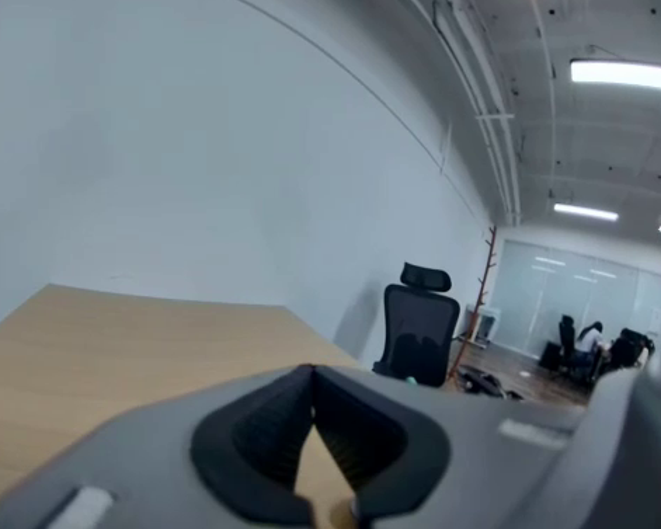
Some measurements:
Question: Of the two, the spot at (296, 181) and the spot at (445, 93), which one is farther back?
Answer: The farther one is the spot at (445, 93).

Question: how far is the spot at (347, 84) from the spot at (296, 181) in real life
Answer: approx 26.9 in

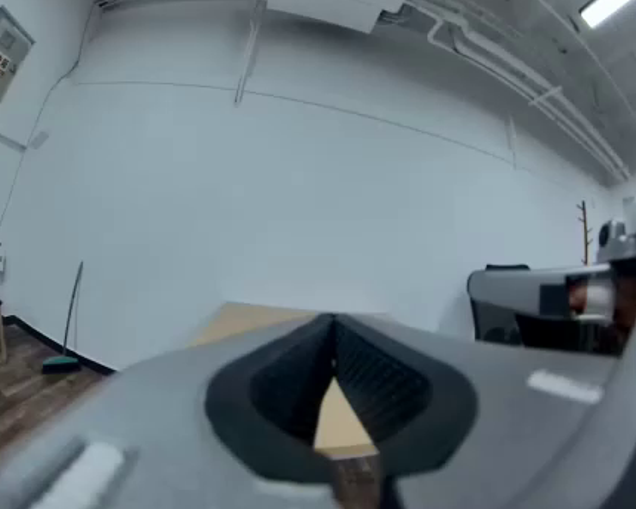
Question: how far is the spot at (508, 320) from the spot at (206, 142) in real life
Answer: approx 86.3 in

